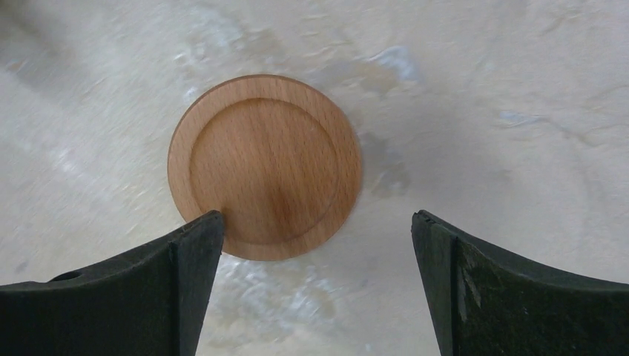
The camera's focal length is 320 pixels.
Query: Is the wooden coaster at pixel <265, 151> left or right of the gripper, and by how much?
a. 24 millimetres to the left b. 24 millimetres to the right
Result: a. 24 millimetres to the left
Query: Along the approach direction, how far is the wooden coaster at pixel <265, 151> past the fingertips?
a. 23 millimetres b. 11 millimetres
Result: a. 23 millimetres
